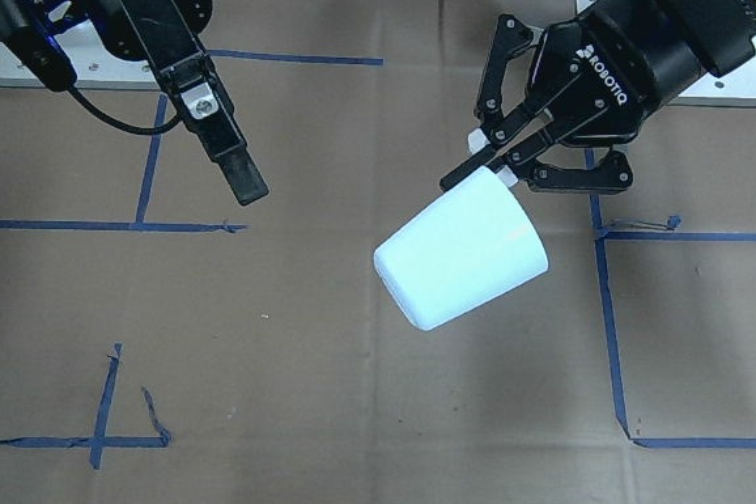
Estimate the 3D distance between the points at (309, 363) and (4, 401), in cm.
28.7
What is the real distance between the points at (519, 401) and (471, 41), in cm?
47.3
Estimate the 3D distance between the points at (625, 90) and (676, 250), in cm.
46.5
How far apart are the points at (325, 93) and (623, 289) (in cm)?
41.4
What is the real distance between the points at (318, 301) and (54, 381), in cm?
26.2
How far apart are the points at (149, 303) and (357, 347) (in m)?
0.215
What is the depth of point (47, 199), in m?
0.974
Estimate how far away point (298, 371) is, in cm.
88.4
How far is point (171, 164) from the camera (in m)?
1.006
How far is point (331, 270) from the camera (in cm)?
94.4
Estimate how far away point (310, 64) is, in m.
1.084
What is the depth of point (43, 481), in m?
0.820
